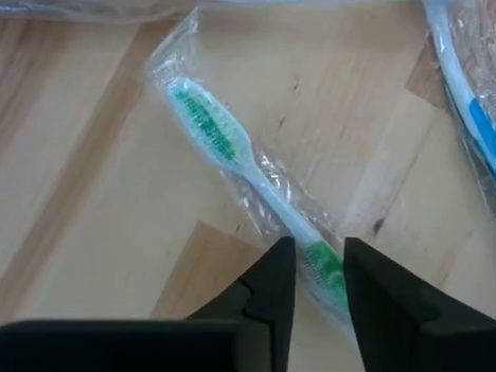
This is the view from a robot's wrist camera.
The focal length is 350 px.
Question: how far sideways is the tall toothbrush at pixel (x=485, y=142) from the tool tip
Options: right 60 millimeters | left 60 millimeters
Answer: right 60 millimeters

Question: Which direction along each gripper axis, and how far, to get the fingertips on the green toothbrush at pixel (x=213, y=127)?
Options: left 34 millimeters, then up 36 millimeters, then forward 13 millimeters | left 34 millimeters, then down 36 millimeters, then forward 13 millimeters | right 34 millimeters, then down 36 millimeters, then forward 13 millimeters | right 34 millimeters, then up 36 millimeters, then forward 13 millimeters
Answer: left 34 millimeters, then up 36 millimeters, then forward 13 millimeters

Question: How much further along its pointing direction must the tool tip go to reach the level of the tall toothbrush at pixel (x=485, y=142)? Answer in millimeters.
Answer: 24 millimeters.

